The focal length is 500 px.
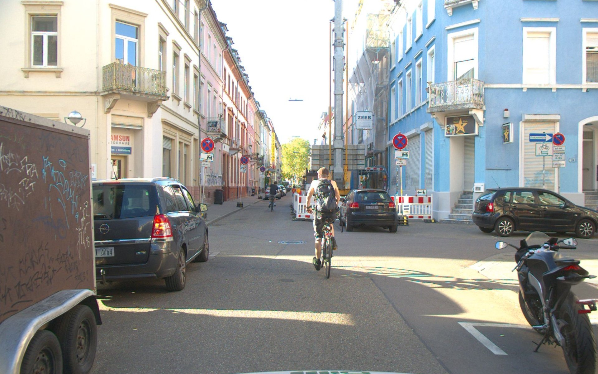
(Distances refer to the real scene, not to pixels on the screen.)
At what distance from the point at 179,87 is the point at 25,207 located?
74.5ft

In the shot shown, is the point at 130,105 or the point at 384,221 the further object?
the point at 130,105

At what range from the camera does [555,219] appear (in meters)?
15.2

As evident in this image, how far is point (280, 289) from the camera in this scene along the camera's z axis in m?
7.30

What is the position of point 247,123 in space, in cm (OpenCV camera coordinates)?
(-677, -696, 6052)

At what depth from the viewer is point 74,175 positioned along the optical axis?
4.48 meters

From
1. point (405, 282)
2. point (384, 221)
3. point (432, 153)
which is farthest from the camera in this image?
point (432, 153)

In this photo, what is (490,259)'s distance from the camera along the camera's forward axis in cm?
1066

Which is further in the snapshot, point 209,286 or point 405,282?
point 405,282

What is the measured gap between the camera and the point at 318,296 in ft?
23.8

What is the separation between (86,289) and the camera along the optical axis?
15.2 ft

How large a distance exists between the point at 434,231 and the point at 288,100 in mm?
31454

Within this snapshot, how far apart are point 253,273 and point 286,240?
534cm

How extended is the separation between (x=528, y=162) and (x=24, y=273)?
19267 millimetres

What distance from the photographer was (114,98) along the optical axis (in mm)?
18726

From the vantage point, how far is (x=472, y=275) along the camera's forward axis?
29.6ft

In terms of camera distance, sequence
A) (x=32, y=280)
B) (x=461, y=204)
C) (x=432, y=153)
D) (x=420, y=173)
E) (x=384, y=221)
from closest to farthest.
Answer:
(x=32, y=280)
(x=384, y=221)
(x=461, y=204)
(x=432, y=153)
(x=420, y=173)

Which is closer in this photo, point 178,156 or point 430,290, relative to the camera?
point 430,290

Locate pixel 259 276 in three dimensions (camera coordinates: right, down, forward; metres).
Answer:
(-0.73, 1.48, 8.41)

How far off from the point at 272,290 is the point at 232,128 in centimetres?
4054

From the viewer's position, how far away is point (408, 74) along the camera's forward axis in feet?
89.2

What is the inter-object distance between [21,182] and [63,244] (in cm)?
80

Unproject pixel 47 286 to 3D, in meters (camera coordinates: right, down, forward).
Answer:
(-1.96, 0.75, 3.84)
